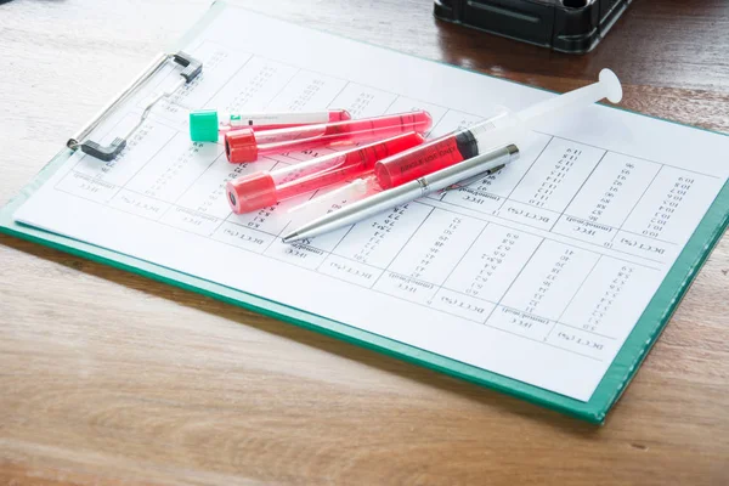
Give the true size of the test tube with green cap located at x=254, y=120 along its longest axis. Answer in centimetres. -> 8.8 cm
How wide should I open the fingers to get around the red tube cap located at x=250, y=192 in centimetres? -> 1.8 cm
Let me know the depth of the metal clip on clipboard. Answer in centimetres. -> 88.6 cm
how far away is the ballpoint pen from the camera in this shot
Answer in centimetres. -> 80.5 cm
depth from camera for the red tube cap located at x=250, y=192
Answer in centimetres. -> 80.8 cm
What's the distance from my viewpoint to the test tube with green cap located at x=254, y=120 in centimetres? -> 85.7 cm
